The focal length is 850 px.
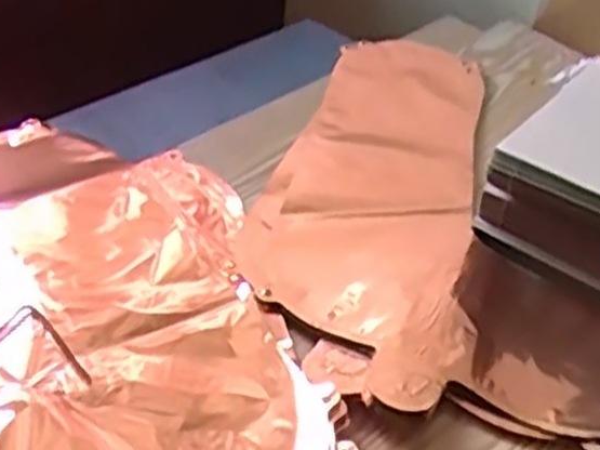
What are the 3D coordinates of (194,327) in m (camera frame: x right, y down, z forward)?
(-0.063, 0.061, 0.507)

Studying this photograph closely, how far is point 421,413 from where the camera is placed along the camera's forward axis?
0.452m

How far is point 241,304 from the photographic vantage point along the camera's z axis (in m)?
0.520

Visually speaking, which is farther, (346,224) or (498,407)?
(346,224)

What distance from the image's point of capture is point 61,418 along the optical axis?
1.411 feet

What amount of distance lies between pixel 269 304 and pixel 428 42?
1.371 feet

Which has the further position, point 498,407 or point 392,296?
point 392,296

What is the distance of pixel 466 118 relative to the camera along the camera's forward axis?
2.392 feet

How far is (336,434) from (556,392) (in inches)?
5.25

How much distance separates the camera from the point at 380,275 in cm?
53.7

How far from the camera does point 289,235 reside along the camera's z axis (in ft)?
1.878

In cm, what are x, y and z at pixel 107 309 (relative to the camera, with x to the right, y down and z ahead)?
(-11.4, 5.0, 50.4)

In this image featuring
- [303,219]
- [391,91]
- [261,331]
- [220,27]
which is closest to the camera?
[261,331]

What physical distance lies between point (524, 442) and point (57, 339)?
10.42 inches

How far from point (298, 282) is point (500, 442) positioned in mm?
155

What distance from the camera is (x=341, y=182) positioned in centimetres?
62.6

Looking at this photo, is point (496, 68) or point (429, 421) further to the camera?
point (496, 68)

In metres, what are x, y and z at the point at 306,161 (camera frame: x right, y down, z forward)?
(0.005, -0.048, 0.642)

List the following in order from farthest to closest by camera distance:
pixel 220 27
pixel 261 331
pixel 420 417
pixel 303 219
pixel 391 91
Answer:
pixel 220 27 → pixel 391 91 → pixel 303 219 → pixel 261 331 → pixel 420 417

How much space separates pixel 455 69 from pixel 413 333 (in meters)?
0.372

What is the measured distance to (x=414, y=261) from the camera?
55.6cm

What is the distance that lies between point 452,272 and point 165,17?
733 mm

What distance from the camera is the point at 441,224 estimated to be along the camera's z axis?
599mm
